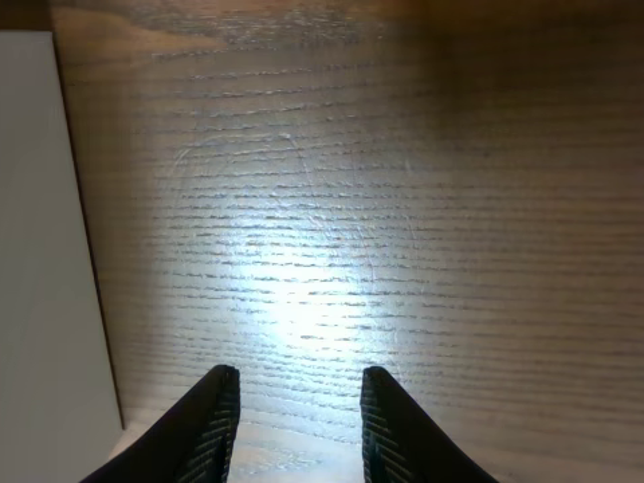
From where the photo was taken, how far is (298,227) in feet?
0.514

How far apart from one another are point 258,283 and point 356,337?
0.044 m

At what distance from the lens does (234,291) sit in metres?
0.172

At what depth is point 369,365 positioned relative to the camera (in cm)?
17.8

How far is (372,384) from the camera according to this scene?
8.8 cm

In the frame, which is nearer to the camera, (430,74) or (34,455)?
(430,74)

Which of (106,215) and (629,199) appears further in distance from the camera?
(106,215)

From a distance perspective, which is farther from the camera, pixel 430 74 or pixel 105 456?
pixel 105 456

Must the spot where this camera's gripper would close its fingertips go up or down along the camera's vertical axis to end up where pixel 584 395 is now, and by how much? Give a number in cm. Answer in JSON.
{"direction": "down", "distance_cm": 2.4}

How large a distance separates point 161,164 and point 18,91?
0.048 metres

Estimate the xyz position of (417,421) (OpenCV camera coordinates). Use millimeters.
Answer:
(15, 29, 70)

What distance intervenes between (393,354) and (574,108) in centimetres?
10.5

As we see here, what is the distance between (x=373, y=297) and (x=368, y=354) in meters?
0.027

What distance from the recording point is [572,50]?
0.124m

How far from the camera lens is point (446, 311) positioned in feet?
0.536

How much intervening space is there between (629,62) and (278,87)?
0.327 feet

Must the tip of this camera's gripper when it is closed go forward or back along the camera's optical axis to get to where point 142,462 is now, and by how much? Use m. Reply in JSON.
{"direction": "back", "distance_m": 0.036}

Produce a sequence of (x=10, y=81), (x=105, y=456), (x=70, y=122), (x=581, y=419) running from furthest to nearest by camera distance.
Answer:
(x=105, y=456) → (x=581, y=419) → (x=70, y=122) → (x=10, y=81)

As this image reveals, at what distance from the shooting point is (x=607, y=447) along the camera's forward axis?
7.09 inches

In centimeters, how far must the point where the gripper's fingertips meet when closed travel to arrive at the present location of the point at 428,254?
8.0

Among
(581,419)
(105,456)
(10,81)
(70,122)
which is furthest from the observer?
(105,456)

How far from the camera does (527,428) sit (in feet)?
0.595

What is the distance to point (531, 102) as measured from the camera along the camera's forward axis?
131mm

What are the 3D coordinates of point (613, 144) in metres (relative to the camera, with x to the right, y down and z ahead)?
(0.086, -0.029, 0.133)

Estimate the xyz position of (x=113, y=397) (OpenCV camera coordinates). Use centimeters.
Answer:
(-9.9, 7.4, 20.1)

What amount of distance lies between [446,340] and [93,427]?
0.516 ft

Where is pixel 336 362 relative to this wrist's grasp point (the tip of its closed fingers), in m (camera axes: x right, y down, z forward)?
(0.011, 0.015, 0.085)
